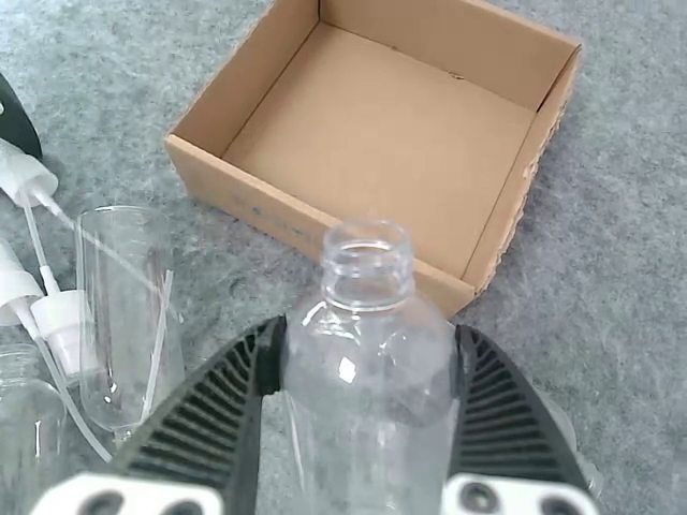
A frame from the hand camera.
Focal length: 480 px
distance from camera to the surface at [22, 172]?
About 23.9 centimetres
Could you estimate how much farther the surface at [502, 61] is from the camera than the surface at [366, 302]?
About 14.5 centimetres
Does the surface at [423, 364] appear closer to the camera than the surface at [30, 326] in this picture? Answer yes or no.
Yes
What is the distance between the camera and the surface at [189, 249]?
About 26.3 centimetres
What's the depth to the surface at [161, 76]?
About 31.3 centimetres
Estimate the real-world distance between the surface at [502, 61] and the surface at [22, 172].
About 26.0 centimetres
